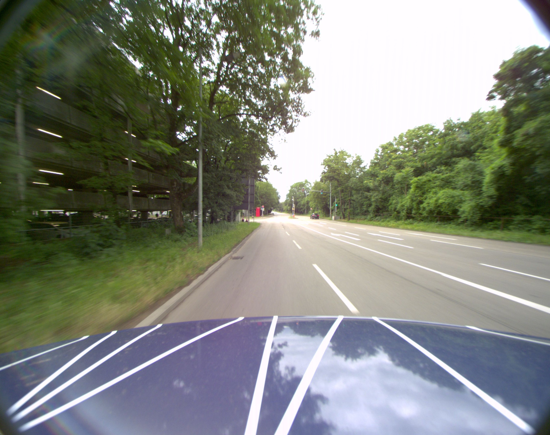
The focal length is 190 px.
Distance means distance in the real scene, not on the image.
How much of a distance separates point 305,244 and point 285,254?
2.06m

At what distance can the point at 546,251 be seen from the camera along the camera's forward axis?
7.97 metres

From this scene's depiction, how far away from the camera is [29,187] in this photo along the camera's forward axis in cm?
468

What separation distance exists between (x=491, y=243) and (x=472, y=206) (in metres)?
5.14

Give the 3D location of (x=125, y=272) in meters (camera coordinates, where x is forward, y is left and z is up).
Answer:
(5.10, 3.98, -1.39)

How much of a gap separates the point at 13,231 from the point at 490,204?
74.8ft

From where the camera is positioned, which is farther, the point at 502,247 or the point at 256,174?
the point at 256,174

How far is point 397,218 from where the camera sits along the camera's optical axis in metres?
24.5

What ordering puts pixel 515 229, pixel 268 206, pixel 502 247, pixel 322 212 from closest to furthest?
1. pixel 502 247
2. pixel 515 229
3. pixel 322 212
4. pixel 268 206

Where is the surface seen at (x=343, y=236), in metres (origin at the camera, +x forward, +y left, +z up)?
(13.46, -4.67, -1.16)

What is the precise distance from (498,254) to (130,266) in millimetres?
13023

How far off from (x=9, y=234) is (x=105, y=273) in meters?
1.87

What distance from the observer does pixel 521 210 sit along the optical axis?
38.8ft

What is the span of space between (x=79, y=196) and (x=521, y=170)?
29010mm

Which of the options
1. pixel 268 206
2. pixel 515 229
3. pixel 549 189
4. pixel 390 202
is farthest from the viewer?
pixel 268 206

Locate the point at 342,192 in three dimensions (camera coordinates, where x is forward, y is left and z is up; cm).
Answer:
(4255, -1455, 603)

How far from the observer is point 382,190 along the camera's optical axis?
1056 inches

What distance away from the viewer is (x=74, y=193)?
13.3m

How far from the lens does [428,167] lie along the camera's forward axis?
27858 mm

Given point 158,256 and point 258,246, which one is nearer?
point 158,256

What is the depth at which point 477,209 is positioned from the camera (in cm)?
1372

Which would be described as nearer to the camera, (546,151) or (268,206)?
(546,151)

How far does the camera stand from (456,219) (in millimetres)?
16273
